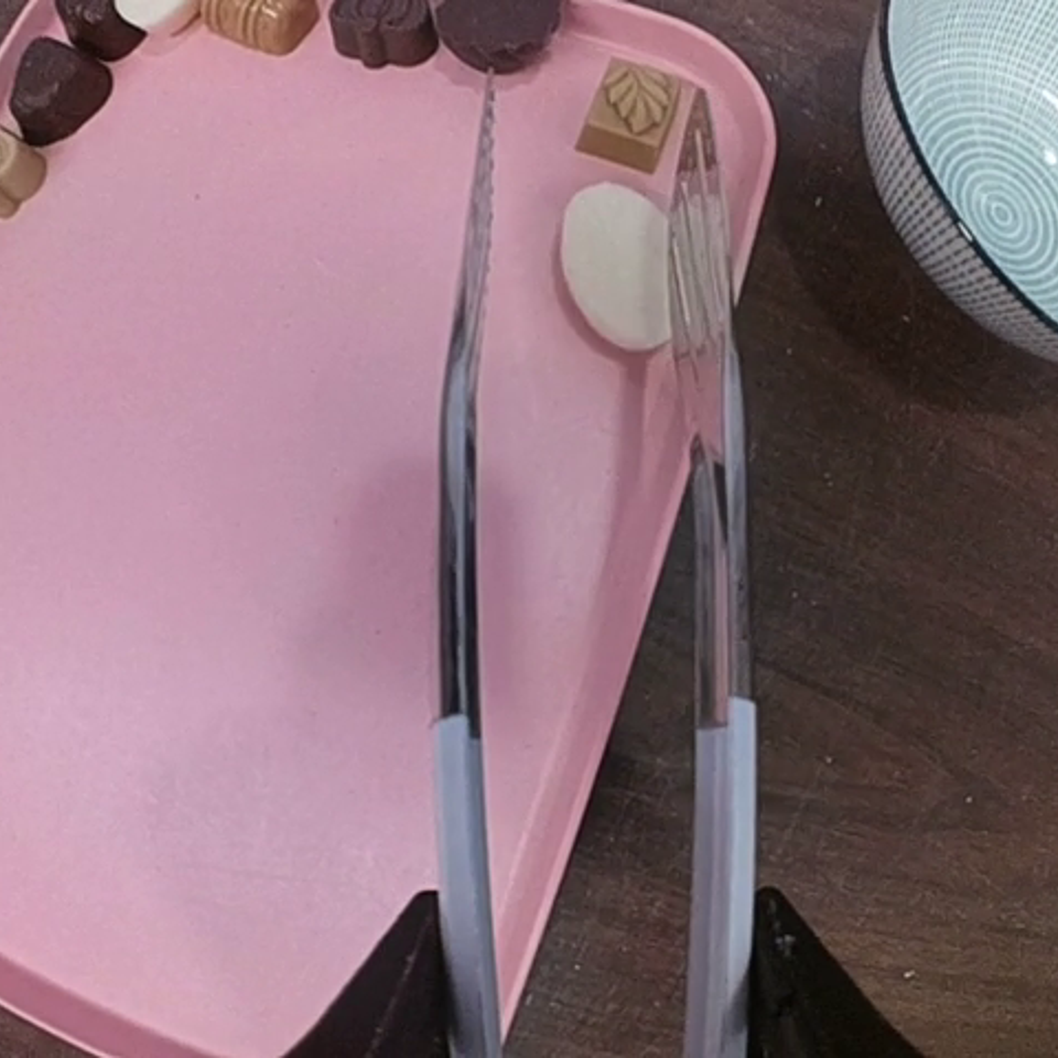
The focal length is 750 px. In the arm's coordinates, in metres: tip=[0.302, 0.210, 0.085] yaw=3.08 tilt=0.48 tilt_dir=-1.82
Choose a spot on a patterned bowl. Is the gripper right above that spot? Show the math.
Patterned bowl: at (1052, 166)
Spot straight below the gripper: (570, 797)
Offset right in the image: about 0.136 m
Offset up in the image: about 0.156 m
Image right, in the arm's axes = (cos(yaw), sin(yaw)) = (cos(3.08), sin(3.08)) = (-0.998, 0.062)
Image up, in the arm's axes = (-sin(yaw), cos(yaw)) = (-0.062, -0.998)
Move = offset right * image right + offset up * image up = 0.136 * (-0.998, 0.062) + 0.156 * (-0.062, -0.998) = (-0.145, -0.147) m
Target = tip + move = (0.302, 0.210) + (-0.145, -0.147) = (0.157, 0.063) m
Length of the move = sqrt((-0.145)^2 + (-0.147)^2) = 0.206 m
Lined up (within 0.02 m)? 0.206 >= 0.02, so no
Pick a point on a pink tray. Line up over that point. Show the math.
Pink tray: at (157, 386)
Spot straight below the gripper: (570, 797)
Offset right in the image: about -0.097 m
Offset up in the image: about 0.092 m
Image right, in the arm's axes = (cos(yaw), sin(yaw)) = (cos(3.08), sin(3.08)) = (-0.998, 0.062)
Image up, in the arm's axes = (-sin(yaw), cos(yaw)) = (-0.062, -0.998)
Move = offset right * image right + offset up * image up = -0.097 * (-0.998, 0.062) + 0.092 * (-0.062, -0.998) = (0.091, -0.098) m
Target = tip + move = (0.302, 0.210) + (0.091, -0.098) = (0.393, 0.112) m
Length of the move = sqrt(0.091^2 + (-0.098)^2) = 0.134 m
Lined up before the move (within 0.02 m)? 0.134 >= 0.02, so no
